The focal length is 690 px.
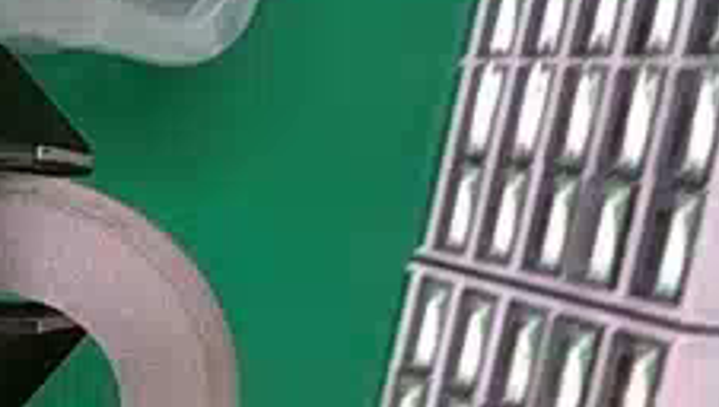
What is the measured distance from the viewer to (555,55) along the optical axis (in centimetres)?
51.8

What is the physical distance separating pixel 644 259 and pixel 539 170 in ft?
0.334

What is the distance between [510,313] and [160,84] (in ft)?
0.939

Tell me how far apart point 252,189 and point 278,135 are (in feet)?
0.133

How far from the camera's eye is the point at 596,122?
0.481 metres

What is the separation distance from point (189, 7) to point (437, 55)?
0.323 meters

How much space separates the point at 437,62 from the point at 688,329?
276 mm

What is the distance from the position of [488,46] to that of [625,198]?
0.181 metres

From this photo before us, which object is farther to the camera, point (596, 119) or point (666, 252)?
point (596, 119)

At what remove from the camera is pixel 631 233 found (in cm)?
44.7

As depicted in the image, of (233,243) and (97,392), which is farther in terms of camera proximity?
(233,243)

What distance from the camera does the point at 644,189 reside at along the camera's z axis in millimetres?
445

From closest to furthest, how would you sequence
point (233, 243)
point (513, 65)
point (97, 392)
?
point (97, 392)
point (233, 243)
point (513, 65)

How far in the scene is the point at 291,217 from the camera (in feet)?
1.572

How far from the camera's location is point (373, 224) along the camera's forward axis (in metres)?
0.536

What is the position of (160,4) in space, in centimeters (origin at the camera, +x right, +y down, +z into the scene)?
(-8.0, -8.0, 28.1)

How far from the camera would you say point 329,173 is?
0.498 metres

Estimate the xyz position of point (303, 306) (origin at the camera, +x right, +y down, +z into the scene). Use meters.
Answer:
(-0.041, 0.076, 0.498)

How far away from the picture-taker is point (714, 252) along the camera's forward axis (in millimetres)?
432

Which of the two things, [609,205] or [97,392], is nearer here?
[97,392]

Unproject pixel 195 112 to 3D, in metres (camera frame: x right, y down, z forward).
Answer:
(-0.099, -0.054, 0.418)

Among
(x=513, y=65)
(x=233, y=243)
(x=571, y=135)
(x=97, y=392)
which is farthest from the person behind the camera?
(x=513, y=65)

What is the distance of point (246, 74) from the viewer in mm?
439
